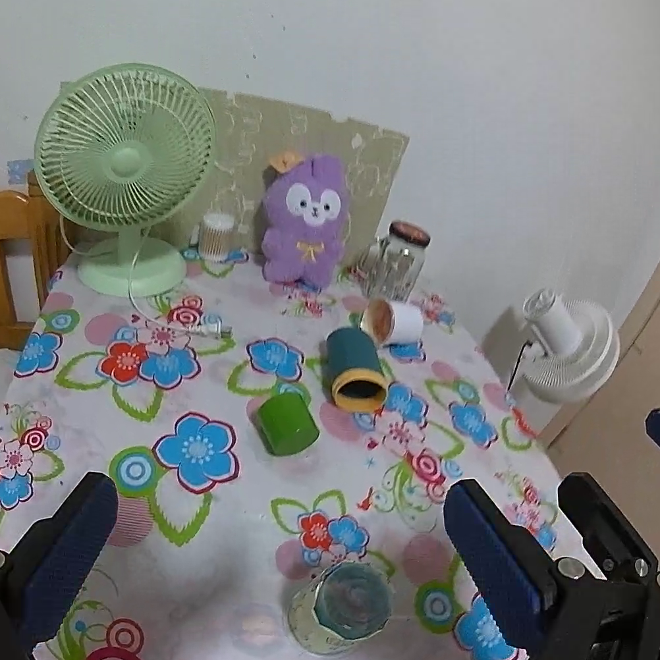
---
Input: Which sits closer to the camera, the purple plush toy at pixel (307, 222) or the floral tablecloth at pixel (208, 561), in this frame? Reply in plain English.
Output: The floral tablecloth is closest.
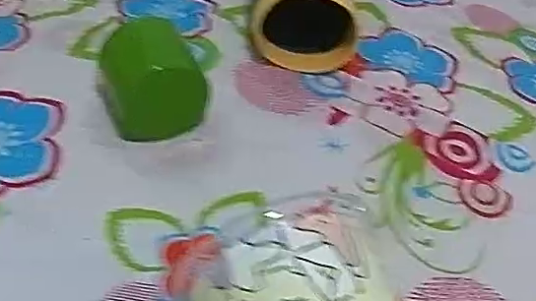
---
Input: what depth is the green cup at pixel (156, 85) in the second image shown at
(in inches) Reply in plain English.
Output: Estimated at 11.8 in.
